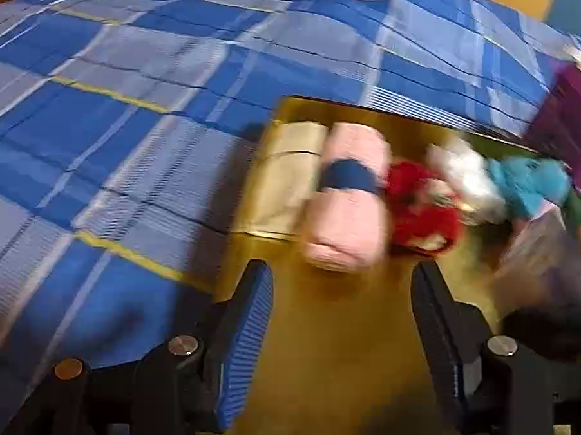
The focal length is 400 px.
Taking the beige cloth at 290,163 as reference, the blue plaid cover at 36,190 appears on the left side in the photo.
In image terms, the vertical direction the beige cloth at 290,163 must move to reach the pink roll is down.
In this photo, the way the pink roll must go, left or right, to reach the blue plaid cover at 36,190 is left.
